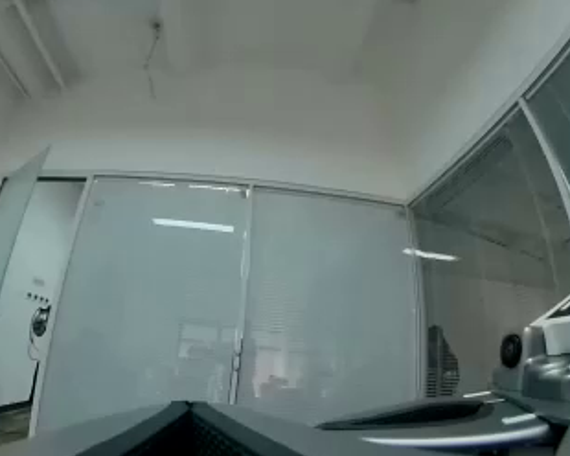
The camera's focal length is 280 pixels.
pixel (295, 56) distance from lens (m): 2.4
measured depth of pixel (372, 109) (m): 2.5
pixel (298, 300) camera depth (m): 1.7
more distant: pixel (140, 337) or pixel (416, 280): pixel (416, 280)
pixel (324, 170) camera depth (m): 2.1
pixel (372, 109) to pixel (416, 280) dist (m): 1.5
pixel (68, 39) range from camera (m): 1.7
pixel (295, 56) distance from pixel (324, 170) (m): 1.2
